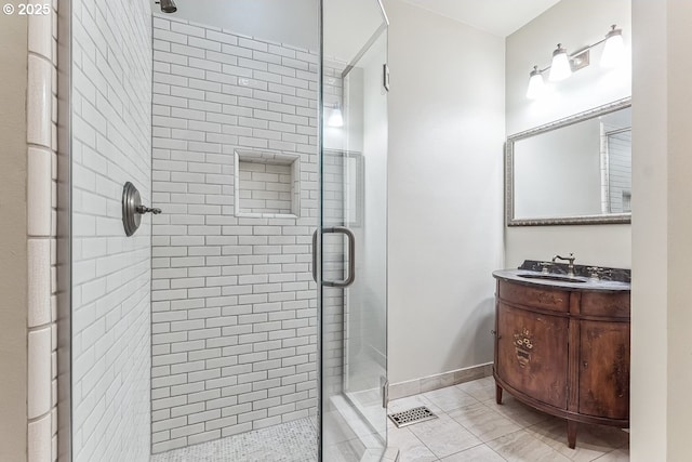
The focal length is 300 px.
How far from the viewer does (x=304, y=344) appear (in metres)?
2.03

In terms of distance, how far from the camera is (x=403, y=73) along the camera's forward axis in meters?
2.19

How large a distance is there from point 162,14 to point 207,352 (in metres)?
1.94

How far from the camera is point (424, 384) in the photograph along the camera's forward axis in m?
2.25

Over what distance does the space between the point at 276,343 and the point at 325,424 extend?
69 cm

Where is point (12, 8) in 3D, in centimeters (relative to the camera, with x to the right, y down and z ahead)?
(-54, -36, 49)

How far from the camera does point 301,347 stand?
2021 millimetres

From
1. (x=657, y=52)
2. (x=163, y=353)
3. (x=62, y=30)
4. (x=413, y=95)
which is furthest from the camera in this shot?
(x=413, y=95)

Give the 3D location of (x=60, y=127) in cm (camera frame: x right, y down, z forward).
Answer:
(-53, -19, 56)

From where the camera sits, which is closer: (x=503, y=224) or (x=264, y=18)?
(x=264, y=18)

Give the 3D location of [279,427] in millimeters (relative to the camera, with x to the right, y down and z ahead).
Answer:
(-422, 1247, 1909)

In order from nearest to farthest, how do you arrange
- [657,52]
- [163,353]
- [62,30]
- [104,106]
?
1. [62,30]
2. [104,106]
3. [657,52]
4. [163,353]

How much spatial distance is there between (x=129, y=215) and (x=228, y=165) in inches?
32.5

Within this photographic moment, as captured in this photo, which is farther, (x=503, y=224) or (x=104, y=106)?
(x=503, y=224)

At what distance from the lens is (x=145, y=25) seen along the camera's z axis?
1.48 meters

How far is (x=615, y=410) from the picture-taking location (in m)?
1.55

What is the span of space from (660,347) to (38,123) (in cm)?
204

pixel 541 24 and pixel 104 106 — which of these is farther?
pixel 541 24

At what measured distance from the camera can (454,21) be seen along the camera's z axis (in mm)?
2359

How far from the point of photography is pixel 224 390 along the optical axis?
1.83 metres

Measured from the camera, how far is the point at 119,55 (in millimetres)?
1028

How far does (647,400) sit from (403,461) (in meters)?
1.12

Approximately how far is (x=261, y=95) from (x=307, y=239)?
0.97 meters
